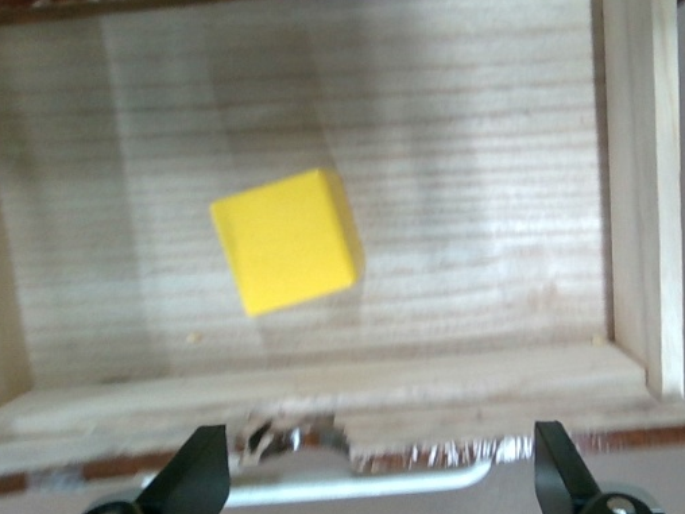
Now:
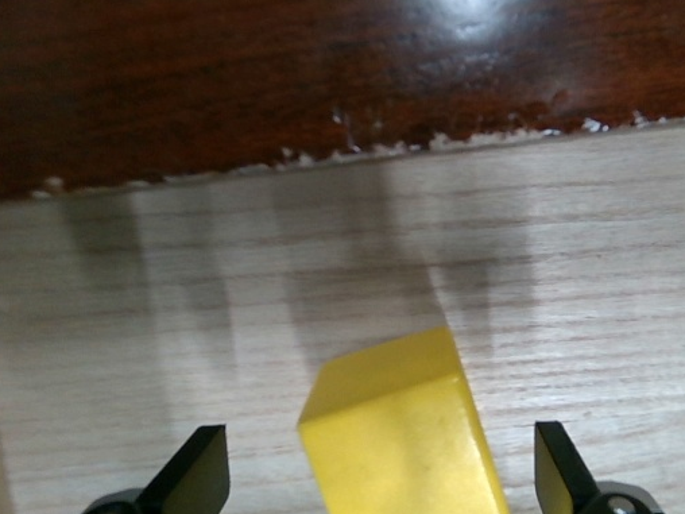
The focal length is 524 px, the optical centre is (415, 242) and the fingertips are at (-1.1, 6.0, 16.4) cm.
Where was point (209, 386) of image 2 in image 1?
[163, 216]
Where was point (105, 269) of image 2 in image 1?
[89, 125]
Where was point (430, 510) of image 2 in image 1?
[302, 266]
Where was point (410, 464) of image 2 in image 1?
[289, 230]
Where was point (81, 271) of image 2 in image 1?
[71, 127]
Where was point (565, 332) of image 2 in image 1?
[425, 180]
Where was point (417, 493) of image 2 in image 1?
[293, 252]
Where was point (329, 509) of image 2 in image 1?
[231, 265]
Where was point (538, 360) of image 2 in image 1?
[405, 202]
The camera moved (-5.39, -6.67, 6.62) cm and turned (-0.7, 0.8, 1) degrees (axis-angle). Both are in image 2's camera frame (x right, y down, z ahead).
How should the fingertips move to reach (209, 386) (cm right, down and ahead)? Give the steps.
Same point in image 1: (163, 216)
Lens distortion: small
With the camera's turn undone = (163, 216) rotated by (0.7, -0.8, -1) degrees = (153, 214)
Shift in y = 214 - 386 = -172 px
Pixels from centre = 214 - 242 = -28 px
Depth = (focal length · move down - pixels from centre · move ahead) / shift = (524 · (-6.67) - (-28) · 6.62) / (-172) = (-3495.08 - (-185.36)) / (-172) = -3309.72 / (-172) = 19.2 cm
Right of the camera = (x - centre x) · depth / focal length = (209 - 415) · 19.2 / 524 = -7.5 cm
Down from the camera = (y - centre y) · depth / focal length = (386 - 242) · 19.2 / 524 = 5.3 cm
From the fingertips = (right, down, depth) - fingertips = (-7.5, 5.3, 19.2) - (-1.1, 6.0, 16.4) = (-6.4, -0.7, 2.8) cm
If I closed now, would that point be between the fingertips? no
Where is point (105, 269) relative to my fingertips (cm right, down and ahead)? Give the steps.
Same point in image 1: (89, 125)
Lens distortion: small
With the camera's turn undone = (89, 125) rotated by (0.7, -0.8, -1) degrees = (76, 123)
Shift in y = 123 - 269 = -146 px
Pixels from centre = 123 - 242 = -119 px
Depth = (focal length · move down - pixels from centre · move ahead) / shift = (524 · (-6.67) - (-119) · 6.62) / (-146) = (-3495.08 - (-787.78)) / (-146) = -2707.3 / (-146) = 18.5 cm
Right of the camera = (x - centre x) · depth / focal length = (105 - 415) · 18.5 / 524 = -10.9 cm
Down from the camera = (y - centre y) · depth / focal length = (269 - 242) · 18.5 / 524 = 1.0 cm
From the fingertips = (right, down, depth) - fingertips = (-10.9, 1.0, 18.5) - (-1.1, 6.0, 16.4) = (-9.8, -5.0, 2.1) cm
If I closed now, would that point be between the fingertips? no
